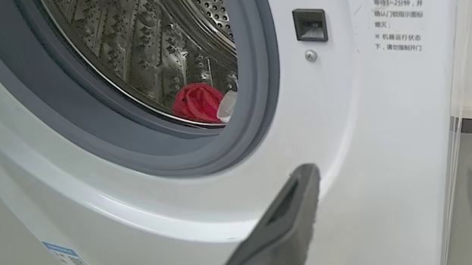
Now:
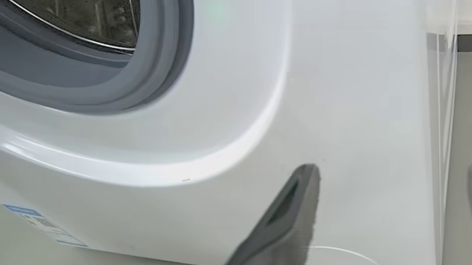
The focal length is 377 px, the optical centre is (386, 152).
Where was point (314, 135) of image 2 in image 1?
[353, 213]
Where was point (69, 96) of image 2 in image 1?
[148, 161]
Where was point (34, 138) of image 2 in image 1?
[100, 189]
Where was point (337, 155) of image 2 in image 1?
[368, 230]
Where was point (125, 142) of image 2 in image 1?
[183, 200]
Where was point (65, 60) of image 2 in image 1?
[143, 128]
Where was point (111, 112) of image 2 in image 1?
[180, 176]
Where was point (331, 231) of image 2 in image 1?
out of view
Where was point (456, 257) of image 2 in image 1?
out of view
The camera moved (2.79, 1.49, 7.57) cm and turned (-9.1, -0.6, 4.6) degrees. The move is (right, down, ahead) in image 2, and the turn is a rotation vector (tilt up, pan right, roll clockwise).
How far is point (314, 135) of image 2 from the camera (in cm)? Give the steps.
Same point in image 1: (353, 213)
Lens distortion: small
Without the rotation = (353, 213) rotated by (9.1, 0.6, -4.6) degrees = (360, 155)
Disparity in x = 360 - 314 = 46 px
Pixels from centre = 360 - 386 = -26 px
Depth = (focal length * move right - pixels from centre * move ahead) / disparity = (377 * 2.79 - (-26) * 7.57) / 46 = (1051.83 - (-196.82)) / 46 = 1248.65 / 46 = 27.1 cm
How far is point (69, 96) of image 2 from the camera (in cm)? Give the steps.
Same point in image 1: (148, 161)
Lens distortion: too large to triangulate
Depth: about 32.3 cm
